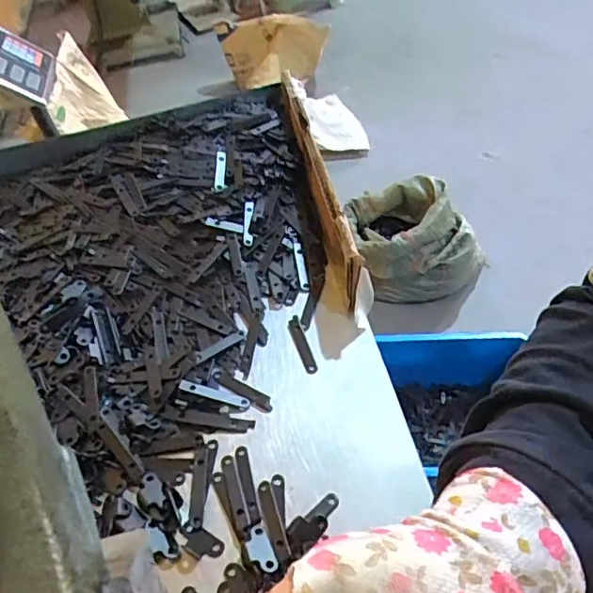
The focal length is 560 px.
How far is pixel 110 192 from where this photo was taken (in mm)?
538

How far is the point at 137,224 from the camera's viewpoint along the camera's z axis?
50.0cm

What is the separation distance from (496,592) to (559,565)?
1.25 inches

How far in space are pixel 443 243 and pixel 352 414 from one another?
1.032 m

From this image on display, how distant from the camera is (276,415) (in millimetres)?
374

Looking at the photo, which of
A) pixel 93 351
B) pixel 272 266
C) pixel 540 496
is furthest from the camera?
pixel 272 266

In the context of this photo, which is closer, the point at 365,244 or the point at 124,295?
the point at 124,295

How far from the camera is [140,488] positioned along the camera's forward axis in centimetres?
34.8

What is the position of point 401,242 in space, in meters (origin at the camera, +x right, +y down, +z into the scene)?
(0.248, -0.128, 1.323)

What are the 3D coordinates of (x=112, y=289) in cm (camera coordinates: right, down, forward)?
(-15.0, -0.6, 45.7)

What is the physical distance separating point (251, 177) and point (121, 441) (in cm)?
27.0

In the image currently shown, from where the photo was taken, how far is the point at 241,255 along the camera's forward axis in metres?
0.473

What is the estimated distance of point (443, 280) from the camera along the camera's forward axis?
1.388 metres

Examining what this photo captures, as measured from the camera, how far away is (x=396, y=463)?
13.48 inches

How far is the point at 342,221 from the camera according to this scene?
1.364ft

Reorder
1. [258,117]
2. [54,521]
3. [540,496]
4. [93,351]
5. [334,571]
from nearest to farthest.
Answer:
1. [54,521]
2. [334,571]
3. [540,496]
4. [93,351]
5. [258,117]

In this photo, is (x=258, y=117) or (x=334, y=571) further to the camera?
(x=258, y=117)

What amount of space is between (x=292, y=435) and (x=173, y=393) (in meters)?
0.088

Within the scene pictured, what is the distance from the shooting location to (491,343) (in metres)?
1.135

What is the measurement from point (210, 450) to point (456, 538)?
184 mm

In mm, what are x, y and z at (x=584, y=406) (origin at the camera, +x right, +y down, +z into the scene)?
(139, 53, 270)

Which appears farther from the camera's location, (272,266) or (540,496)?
(272,266)

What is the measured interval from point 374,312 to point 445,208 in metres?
0.343
